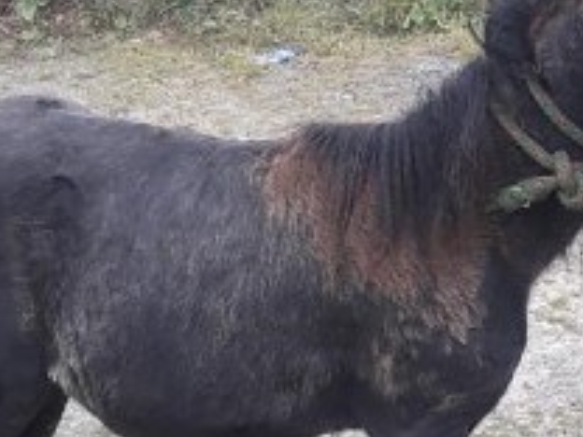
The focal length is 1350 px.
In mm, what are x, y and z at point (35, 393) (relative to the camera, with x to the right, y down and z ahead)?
(-608, 417, 3238)

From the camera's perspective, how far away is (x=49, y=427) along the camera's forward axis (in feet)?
11.9

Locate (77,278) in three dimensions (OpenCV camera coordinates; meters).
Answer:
(-0.49, 0.14, 3.14)

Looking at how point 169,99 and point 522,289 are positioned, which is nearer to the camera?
point 522,289

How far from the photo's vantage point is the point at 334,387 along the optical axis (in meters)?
3.16

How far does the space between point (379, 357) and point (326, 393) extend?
177mm

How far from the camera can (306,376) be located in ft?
10.2

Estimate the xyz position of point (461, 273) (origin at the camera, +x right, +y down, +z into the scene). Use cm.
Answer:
(38, 12, 302)

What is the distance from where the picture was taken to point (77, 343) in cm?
316

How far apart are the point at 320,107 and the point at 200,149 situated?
4.53 m

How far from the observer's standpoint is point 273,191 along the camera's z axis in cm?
317

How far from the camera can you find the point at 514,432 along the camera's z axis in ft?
16.6

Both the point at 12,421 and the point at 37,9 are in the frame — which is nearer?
the point at 12,421

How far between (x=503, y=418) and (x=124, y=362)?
240cm

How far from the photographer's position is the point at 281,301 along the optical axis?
121 inches

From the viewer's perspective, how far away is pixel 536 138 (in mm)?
2920

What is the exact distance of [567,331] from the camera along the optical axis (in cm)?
569

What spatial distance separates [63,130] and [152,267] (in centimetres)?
43

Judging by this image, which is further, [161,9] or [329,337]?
[161,9]

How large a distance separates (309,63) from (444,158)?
5.52m

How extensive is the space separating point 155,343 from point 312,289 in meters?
0.38
